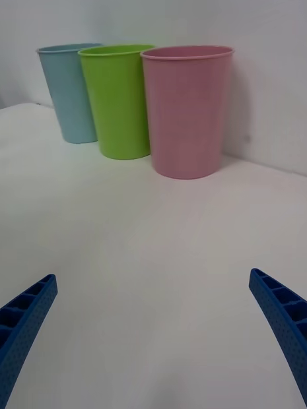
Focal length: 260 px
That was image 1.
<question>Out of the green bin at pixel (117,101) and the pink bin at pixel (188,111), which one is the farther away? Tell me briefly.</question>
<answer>That's the green bin.</answer>
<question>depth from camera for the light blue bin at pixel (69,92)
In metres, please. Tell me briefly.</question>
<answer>0.623 meters from the camera.</answer>
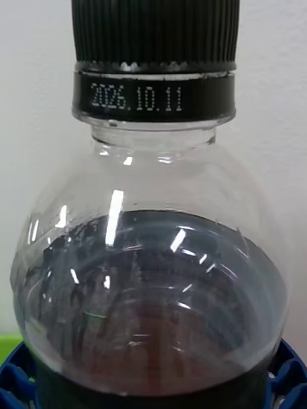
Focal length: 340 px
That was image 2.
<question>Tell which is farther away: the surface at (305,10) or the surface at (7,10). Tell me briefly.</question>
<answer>My answer is the surface at (7,10).</answer>
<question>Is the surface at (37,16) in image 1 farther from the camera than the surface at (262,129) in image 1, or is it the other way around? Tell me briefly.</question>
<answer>Probably the surface at (37,16) in image 1.</answer>
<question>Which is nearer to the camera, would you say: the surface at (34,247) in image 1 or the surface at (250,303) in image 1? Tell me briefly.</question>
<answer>Going with the surface at (250,303) in image 1.</answer>
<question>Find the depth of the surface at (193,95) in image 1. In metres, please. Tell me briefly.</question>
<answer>Somewhere near 0.430 meters.</answer>
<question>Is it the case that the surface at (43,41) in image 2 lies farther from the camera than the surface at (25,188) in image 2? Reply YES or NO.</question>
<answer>NO</answer>
